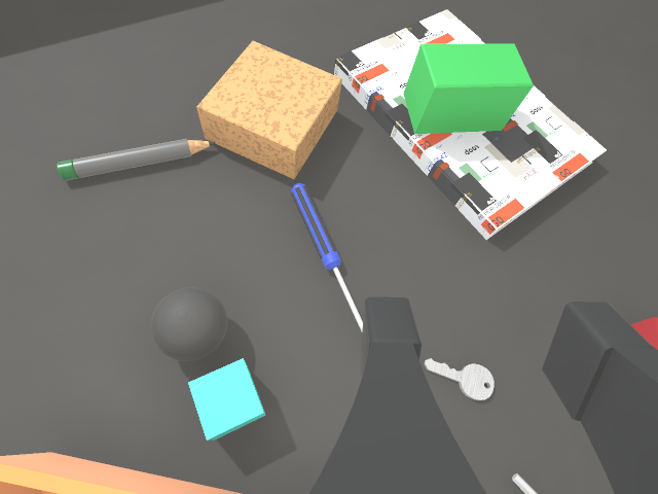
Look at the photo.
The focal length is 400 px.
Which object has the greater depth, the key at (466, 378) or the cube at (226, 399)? the key
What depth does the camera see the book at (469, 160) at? ~31.7 centimeters
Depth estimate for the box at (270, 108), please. ~29.4 centimeters
